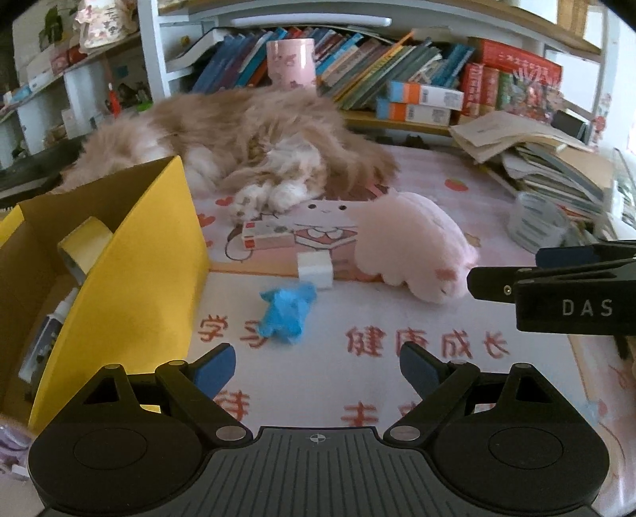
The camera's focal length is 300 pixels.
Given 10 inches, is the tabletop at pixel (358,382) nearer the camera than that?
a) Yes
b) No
a
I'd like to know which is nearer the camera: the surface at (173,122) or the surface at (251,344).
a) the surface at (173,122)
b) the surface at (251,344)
b
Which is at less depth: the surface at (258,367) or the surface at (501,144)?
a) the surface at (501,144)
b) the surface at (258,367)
b
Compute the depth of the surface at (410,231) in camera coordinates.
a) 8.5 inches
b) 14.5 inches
a
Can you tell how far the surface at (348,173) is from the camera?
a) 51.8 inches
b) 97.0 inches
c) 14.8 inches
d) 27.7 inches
c
